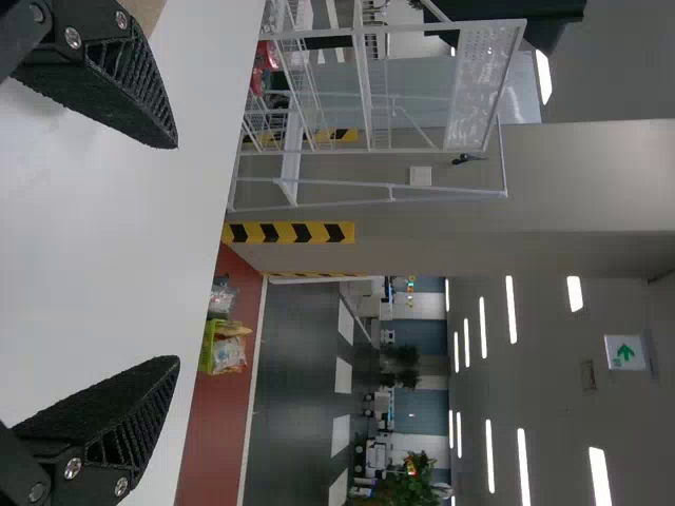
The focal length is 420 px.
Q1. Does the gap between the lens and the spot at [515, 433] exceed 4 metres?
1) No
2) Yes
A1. 2

